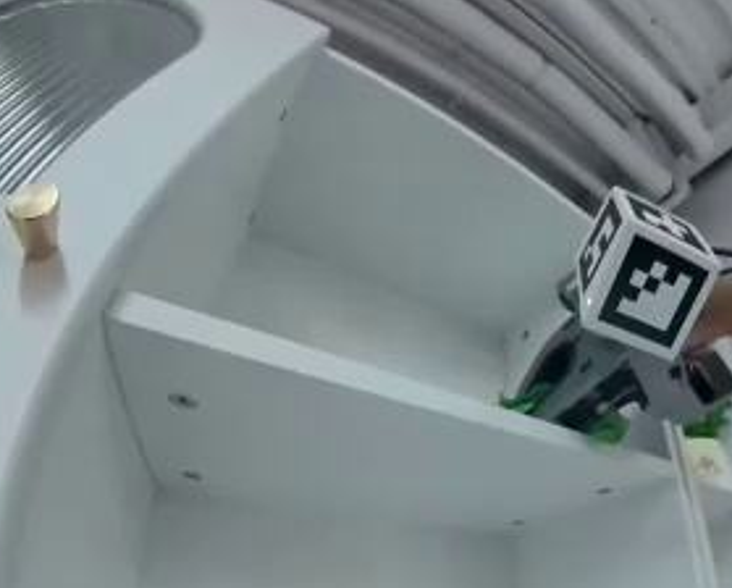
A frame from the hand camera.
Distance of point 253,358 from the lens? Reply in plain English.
I'd say 0.184m.
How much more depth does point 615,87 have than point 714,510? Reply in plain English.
0.826m behind.
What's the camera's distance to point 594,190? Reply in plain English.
About 1.048m from the camera.
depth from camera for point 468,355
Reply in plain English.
Point 468,355 sits about 0.560m away.
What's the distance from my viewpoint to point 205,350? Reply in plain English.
Maybe 0.182m.
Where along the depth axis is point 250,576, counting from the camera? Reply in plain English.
It's about 0.310m away.
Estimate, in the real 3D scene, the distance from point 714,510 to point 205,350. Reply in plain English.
It's about 0.532m.
